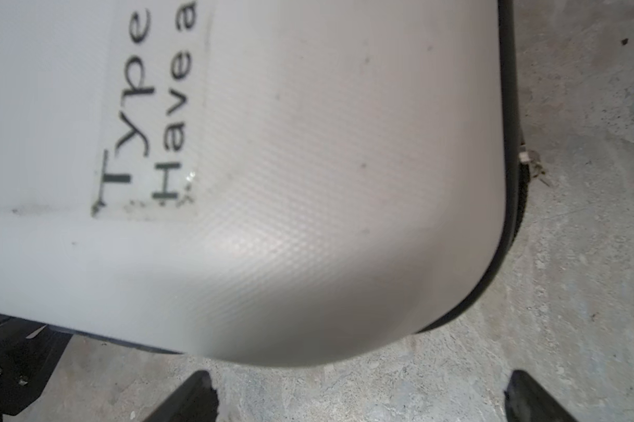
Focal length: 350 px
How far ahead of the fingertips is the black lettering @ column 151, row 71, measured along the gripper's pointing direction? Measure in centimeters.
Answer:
2.5 cm.
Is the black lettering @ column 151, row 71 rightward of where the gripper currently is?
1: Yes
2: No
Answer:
2
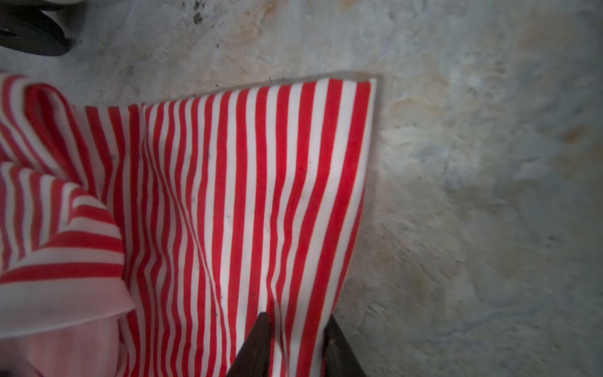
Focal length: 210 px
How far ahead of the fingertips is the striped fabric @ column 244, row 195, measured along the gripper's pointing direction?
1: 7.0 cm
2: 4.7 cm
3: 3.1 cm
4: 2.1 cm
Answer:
3
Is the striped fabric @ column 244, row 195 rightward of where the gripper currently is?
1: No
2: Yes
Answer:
1
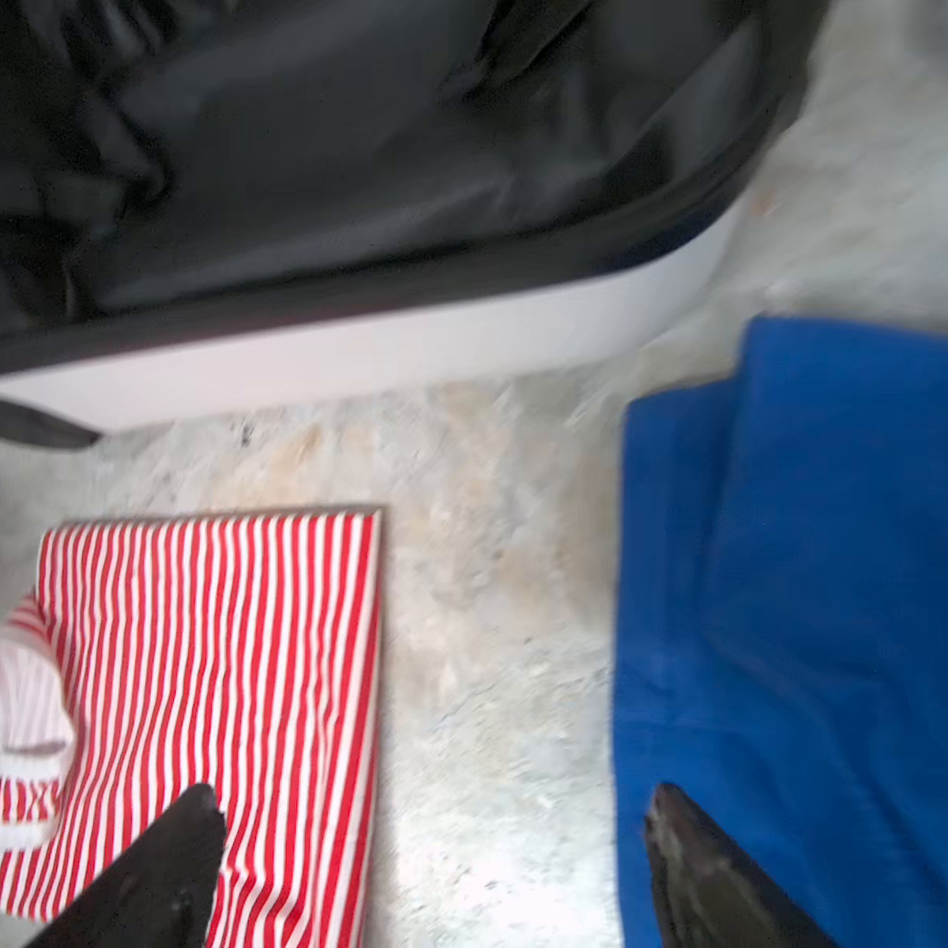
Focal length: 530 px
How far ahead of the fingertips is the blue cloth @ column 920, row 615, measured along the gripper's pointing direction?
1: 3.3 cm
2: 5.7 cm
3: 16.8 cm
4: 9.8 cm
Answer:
2
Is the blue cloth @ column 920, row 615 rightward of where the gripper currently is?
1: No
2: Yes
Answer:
2
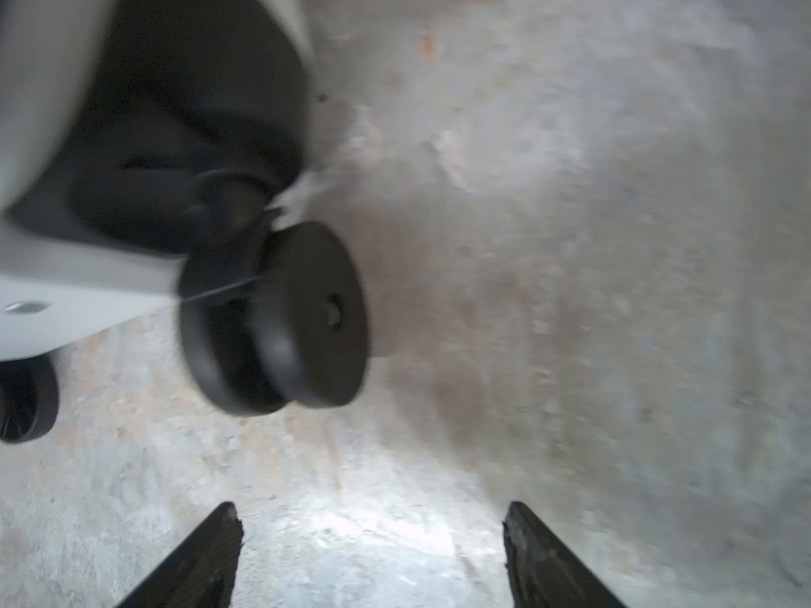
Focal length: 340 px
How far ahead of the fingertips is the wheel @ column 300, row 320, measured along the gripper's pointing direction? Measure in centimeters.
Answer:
2.1 cm.
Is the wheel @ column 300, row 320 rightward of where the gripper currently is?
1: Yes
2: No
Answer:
2
